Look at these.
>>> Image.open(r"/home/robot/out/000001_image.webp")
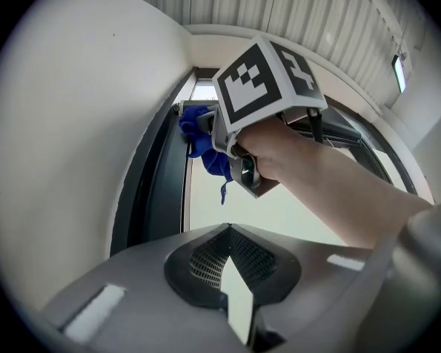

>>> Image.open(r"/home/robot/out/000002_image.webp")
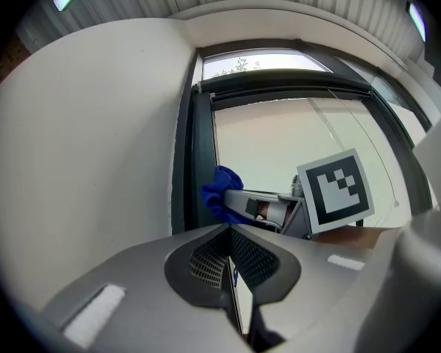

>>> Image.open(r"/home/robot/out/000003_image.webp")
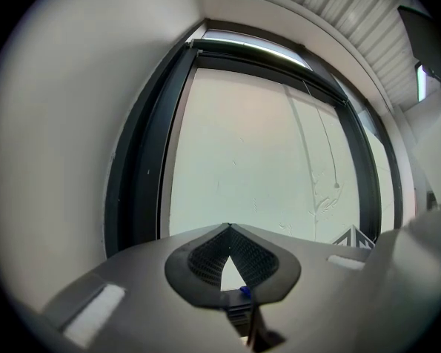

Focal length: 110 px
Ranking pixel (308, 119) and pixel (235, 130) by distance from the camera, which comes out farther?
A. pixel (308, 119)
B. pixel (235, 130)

A

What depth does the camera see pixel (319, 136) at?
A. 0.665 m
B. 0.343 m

B

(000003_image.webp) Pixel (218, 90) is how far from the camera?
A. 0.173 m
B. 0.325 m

B

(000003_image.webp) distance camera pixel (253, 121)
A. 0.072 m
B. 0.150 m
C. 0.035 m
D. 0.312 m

D

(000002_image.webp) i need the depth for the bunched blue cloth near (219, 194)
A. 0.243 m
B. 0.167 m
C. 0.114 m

B

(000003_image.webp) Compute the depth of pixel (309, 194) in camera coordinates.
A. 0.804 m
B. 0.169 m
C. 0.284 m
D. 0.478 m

C

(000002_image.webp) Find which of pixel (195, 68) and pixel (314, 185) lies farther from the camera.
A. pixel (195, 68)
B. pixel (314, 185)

A

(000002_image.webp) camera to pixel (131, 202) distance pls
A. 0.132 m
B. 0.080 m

A

